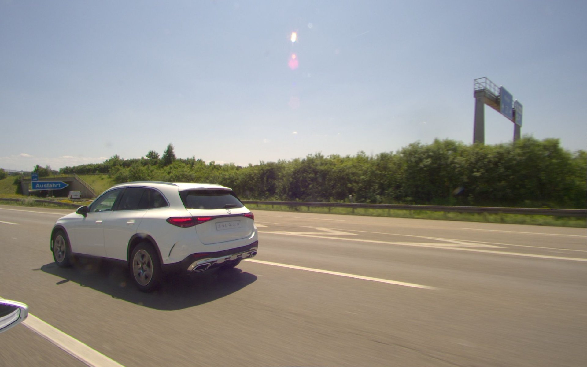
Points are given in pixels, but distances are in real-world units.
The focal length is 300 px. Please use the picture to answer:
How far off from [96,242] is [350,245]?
6.06m

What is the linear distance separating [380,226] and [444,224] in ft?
11.1

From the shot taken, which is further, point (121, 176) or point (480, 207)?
point (121, 176)

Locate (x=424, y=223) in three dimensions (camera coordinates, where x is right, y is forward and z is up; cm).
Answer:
(640, 1468, -163)

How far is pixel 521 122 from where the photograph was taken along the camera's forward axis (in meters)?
35.8

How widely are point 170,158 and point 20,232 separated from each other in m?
54.2

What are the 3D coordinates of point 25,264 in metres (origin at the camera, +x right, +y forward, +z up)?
(-5.45, 6.10, -1.48)

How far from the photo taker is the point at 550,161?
16.9m

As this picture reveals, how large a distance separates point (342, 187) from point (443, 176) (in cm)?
846

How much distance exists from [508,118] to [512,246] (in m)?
28.6

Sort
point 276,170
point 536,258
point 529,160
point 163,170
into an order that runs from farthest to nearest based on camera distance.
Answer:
point 163,170 > point 276,170 > point 529,160 > point 536,258

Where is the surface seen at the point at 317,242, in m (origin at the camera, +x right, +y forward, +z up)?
(0.70, 9.02, -1.54)

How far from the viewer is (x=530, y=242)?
921cm

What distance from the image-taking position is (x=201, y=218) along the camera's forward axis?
3950 mm

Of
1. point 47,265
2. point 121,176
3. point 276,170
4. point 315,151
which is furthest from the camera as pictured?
point 121,176

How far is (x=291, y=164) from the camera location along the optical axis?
3319 cm

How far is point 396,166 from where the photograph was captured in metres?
23.6

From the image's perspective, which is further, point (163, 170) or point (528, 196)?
point (163, 170)

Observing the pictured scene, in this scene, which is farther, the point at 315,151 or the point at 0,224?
the point at 315,151

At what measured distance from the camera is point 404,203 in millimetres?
22752

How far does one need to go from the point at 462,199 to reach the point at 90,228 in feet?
71.9

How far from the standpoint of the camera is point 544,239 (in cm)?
960

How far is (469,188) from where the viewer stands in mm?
22023
